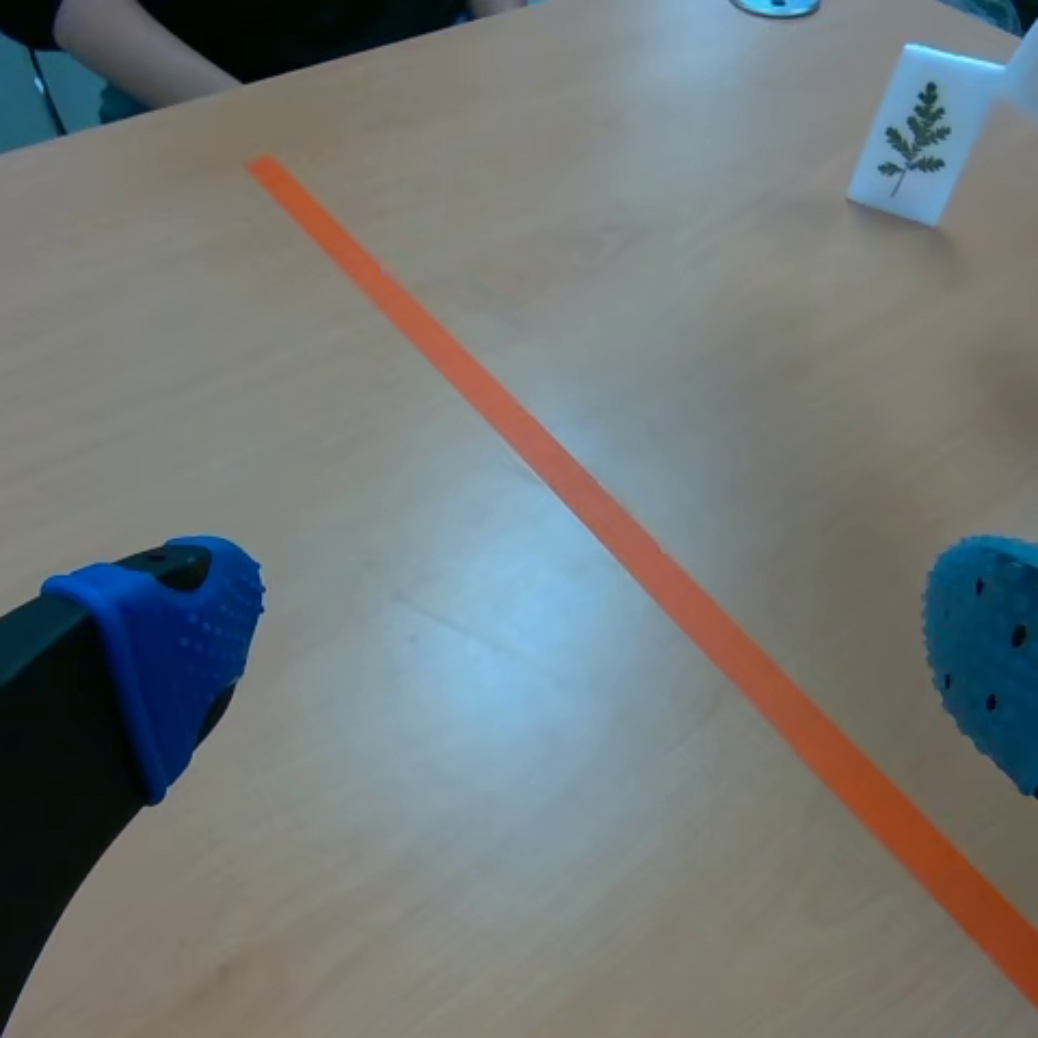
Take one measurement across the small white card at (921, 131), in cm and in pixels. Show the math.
True span ≈ 5.7 cm
Opposite edges: (876, 113), (969, 150)
Apparent span = √((969 - 876)² + (150 - 113)²) = 100 px
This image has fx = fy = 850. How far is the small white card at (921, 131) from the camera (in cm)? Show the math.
Depth = focal length · true span / apparent span = 850 · 5.7 / 100 = 48.5 cm
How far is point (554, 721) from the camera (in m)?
0.320
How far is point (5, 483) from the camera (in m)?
0.379
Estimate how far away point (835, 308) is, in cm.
47.3
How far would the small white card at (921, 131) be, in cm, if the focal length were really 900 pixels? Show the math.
Depth = focal length · true span / apparent span = 900 · 5.7 / 100 = 51.3 cm
